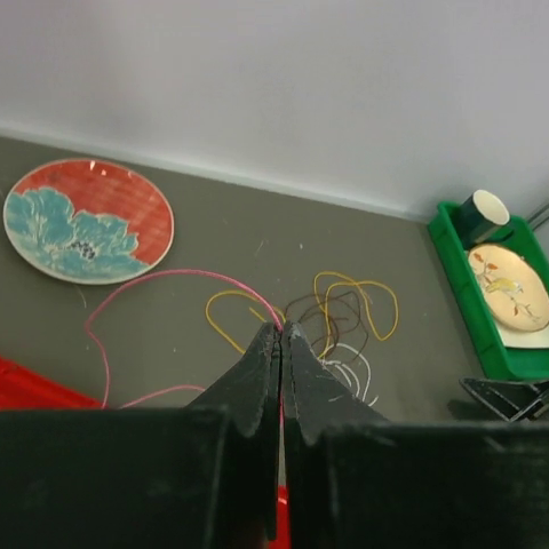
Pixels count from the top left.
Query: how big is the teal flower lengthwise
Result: Roughly 19 centimetres
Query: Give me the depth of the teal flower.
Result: Roughly 61 centimetres
